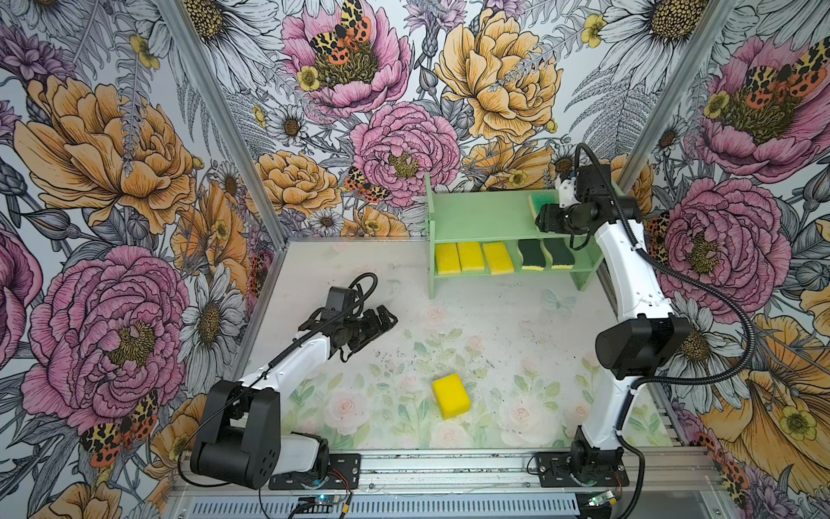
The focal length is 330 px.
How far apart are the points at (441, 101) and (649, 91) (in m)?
0.56
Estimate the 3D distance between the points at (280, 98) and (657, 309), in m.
1.00
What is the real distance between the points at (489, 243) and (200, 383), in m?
0.88
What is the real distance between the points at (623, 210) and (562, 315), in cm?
54.3
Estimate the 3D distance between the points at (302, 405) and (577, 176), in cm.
85.6
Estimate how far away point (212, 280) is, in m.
0.88
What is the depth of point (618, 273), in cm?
56.2
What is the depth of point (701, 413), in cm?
80.3
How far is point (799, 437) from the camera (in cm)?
59.5
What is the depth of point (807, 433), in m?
0.58
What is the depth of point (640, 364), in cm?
54.7
